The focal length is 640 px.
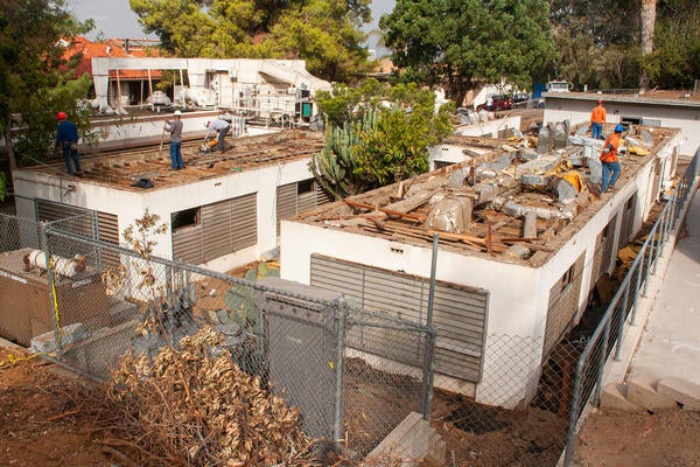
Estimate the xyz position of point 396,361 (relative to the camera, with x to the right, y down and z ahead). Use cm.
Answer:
(76, 211, 1061)

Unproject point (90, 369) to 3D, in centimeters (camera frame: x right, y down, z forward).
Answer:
(-332, 174, 823)

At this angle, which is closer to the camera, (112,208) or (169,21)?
(112,208)

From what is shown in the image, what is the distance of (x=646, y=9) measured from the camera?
140 ft

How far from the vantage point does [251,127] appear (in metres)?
24.9

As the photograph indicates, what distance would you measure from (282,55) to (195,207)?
2816 cm

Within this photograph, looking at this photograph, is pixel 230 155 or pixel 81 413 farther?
pixel 230 155

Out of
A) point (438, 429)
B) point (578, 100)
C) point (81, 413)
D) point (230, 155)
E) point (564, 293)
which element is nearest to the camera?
point (81, 413)

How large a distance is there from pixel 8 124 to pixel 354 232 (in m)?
10.3

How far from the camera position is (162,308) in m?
8.12

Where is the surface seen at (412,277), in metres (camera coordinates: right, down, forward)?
(0.98, 0.69, 10.15)

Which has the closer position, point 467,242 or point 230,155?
point 467,242

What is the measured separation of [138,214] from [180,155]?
3.29m

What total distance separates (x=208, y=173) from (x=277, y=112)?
39.2 feet

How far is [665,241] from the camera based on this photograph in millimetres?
14102

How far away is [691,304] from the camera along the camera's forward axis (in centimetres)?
1074

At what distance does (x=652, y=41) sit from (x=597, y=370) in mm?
42516

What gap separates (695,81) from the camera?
3816 cm

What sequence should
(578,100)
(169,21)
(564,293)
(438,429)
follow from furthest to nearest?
(169,21) > (578,100) > (564,293) > (438,429)

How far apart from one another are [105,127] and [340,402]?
1986cm

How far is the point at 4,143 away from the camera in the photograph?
21062 mm

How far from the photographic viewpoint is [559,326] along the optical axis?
11031 mm

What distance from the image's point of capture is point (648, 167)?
18.3 m
